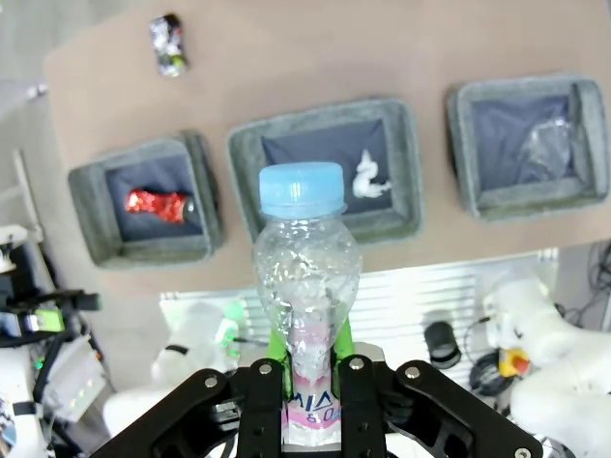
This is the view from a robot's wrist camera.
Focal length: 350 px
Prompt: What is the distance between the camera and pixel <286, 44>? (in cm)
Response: 53.7

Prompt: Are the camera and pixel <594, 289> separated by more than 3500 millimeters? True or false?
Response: False.

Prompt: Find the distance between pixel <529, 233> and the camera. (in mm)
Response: 588

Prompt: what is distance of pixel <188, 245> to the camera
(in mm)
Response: 671

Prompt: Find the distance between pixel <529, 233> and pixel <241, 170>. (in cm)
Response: 54.5

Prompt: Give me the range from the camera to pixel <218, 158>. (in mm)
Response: 618

